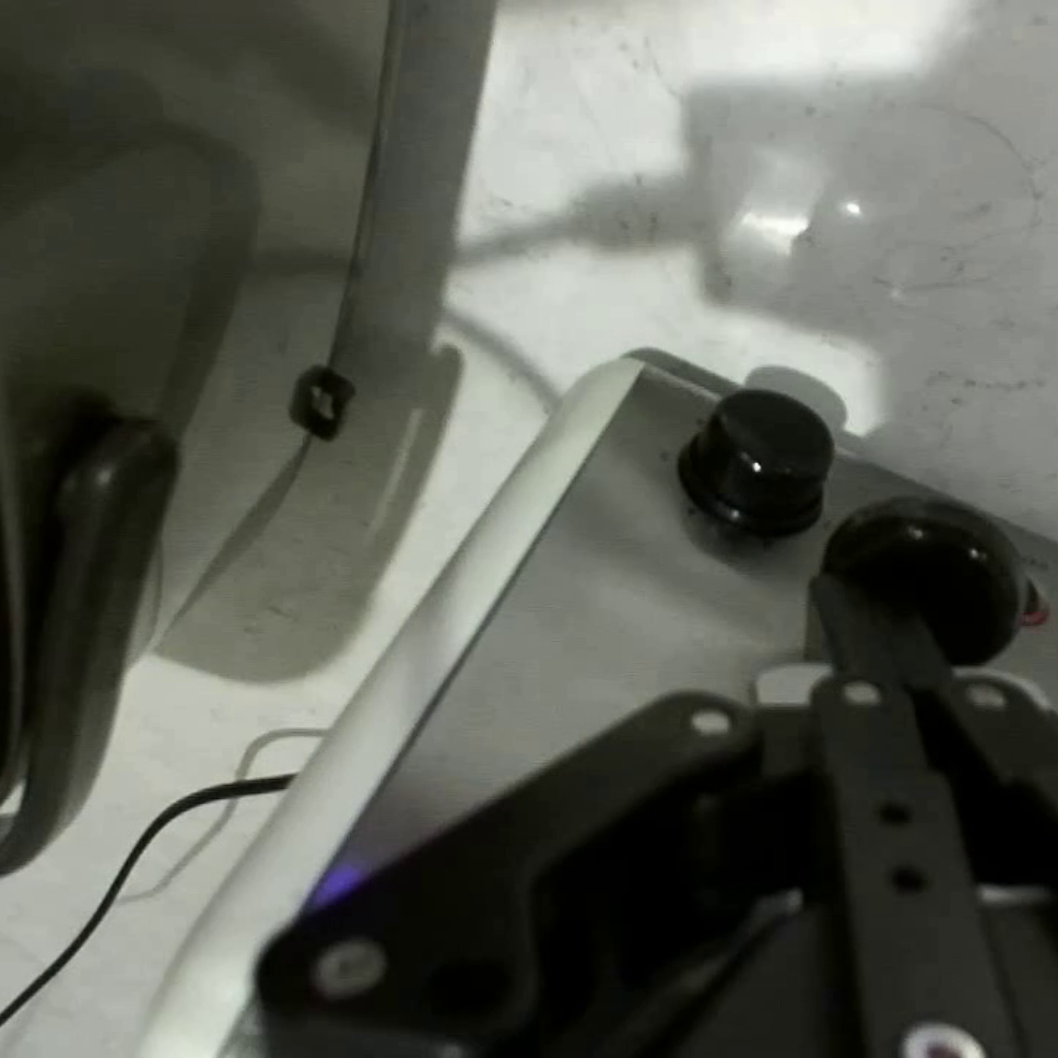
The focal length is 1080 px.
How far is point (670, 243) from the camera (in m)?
0.243
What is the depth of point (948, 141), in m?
0.210
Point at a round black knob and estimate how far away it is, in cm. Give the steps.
Location: (757, 457)
Opposite edges: (730, 524), (792, 399)
Apparent size = √((792 - 730)² + (524 - 399)²) = 140 px
Real size ≈ 2.8 cm
Distance = focal length · real size / apparent size = 1080 · 2.8 / 140 = 21.6 cm
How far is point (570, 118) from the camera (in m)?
0.231
